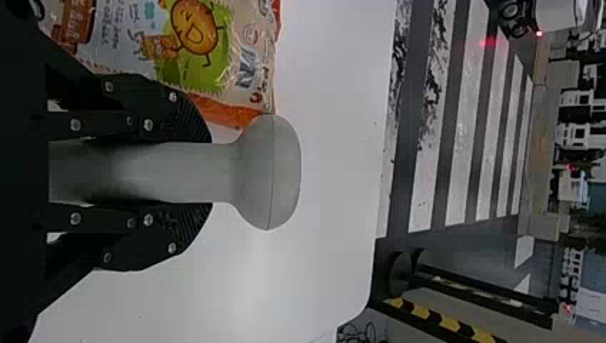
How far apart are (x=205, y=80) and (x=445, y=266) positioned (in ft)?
10.632

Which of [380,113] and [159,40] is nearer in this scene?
[159,40]

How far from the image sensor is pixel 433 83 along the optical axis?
7.913 ft

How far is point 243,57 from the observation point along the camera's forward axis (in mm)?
242

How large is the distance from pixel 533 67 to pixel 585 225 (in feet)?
30.075

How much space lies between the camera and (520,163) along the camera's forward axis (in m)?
5.091

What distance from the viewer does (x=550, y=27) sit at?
136.07 inches

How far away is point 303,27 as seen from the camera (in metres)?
0.380

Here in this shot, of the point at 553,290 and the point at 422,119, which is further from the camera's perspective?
the point at 553,290

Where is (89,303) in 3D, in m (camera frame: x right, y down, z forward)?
(-0.171, 0.105, 0.240)

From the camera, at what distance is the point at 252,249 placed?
349mm

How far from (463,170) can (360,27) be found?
3.020 meters

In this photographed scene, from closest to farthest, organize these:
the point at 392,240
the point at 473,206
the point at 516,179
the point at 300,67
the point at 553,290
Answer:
the point at 300,67, the point at 392,240, the point at 473,206, the point at 516,179, the point at 553,290

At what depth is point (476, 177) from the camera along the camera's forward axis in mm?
3416

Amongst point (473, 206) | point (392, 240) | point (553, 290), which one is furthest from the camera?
point (553, 290)

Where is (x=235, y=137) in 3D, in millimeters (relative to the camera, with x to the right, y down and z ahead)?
(-75, -33, 322)

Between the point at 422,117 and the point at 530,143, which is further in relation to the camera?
the point at 530,143

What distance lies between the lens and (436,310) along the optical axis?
6.850ft

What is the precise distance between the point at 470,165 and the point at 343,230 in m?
3.232

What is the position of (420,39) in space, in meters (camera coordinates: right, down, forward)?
(0.801, -0.929, 2.190)

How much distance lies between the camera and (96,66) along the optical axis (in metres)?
0.188

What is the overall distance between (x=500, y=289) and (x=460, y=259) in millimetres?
1234

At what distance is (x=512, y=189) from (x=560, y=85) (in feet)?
7.150
